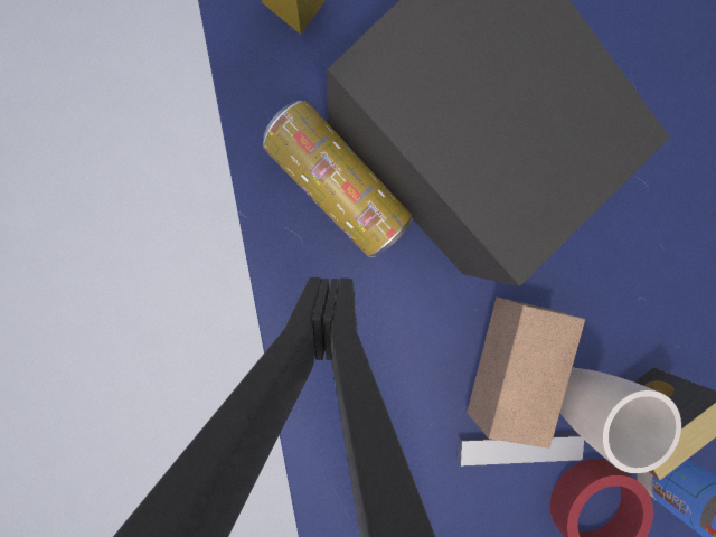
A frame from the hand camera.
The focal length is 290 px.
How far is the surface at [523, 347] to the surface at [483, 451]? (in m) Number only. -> 0.129
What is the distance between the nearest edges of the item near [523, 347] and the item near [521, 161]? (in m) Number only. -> 0.043
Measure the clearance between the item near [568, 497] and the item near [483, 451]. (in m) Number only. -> 0.011
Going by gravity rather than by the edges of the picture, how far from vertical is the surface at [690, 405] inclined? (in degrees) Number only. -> 0
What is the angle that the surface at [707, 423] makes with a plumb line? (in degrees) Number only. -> 90
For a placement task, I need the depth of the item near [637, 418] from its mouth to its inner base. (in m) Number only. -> 0.076
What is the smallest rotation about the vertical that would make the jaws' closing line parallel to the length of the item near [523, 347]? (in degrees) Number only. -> 78
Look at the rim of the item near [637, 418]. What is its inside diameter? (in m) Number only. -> 0.061
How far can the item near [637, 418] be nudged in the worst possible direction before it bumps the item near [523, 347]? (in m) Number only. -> 0.008
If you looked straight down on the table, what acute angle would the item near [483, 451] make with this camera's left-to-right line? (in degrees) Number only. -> 2
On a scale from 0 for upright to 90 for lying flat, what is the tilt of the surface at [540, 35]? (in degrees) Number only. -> 90
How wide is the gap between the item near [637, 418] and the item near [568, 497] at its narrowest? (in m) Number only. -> 0.062
